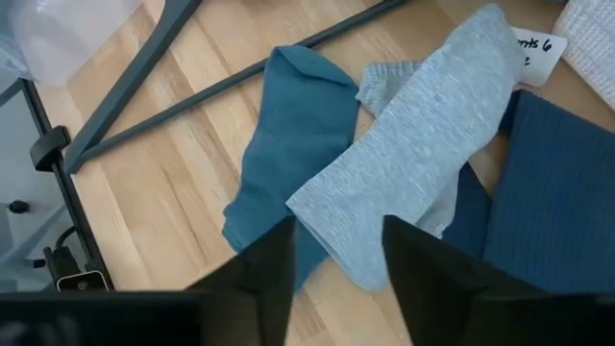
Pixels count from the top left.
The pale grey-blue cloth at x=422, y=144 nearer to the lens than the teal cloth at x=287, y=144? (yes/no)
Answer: yes
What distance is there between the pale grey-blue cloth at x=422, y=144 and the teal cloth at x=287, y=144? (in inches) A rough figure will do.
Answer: 4 in
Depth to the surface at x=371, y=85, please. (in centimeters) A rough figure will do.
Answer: 26 cm
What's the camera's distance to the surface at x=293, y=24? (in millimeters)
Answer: 301 mm
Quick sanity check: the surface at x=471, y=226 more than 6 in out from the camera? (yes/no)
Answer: yes
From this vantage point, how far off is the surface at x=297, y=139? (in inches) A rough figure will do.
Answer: 10 in
